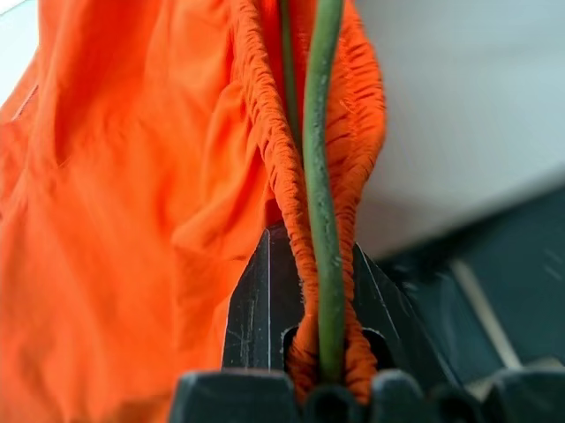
Q1. Guess how far point <67, 125> is from the lens. Use centimeters. Digits only.
A1. 18.7

Q2. need distance point <251, 229> to point <293, 358>
Use centimeters. Digits only.
A2. 5.1

Q3. Point <284, 293> nearer to the lens than point <51, 210>?
A3. yes

